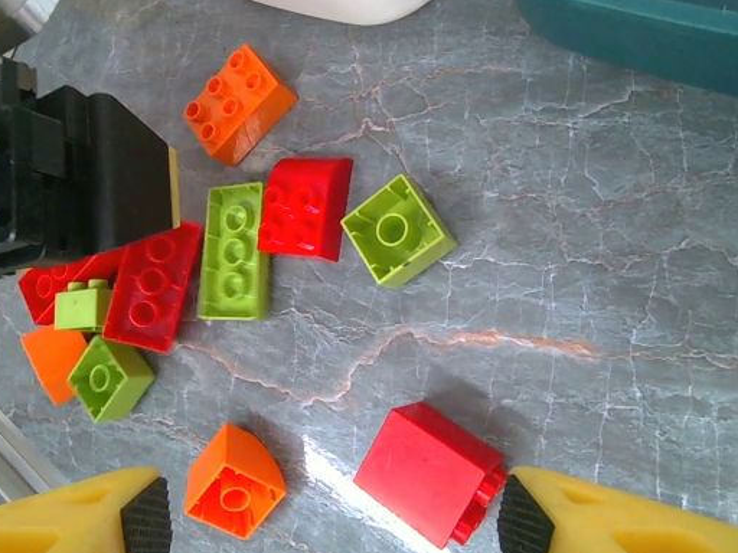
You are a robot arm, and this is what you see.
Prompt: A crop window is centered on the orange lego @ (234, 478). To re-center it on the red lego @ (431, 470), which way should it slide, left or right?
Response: Right

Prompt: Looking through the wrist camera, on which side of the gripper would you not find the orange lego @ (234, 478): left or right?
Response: Right

